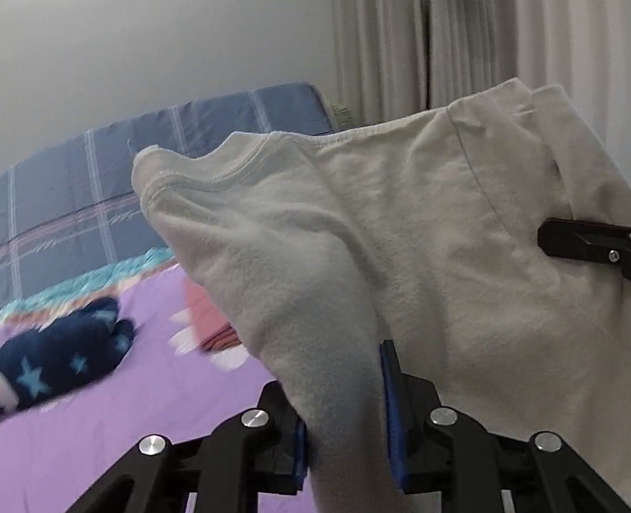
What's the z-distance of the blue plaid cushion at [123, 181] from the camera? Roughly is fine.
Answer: Approximately 0.93 m
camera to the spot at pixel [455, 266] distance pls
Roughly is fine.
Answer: Approximately 0.15 m
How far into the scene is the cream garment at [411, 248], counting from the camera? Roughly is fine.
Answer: Approximately 0.15 m
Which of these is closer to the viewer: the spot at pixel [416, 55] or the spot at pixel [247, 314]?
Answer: The spot at pixel [247, 314]
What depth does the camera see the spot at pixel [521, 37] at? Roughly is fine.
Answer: Approximately 0.83 m
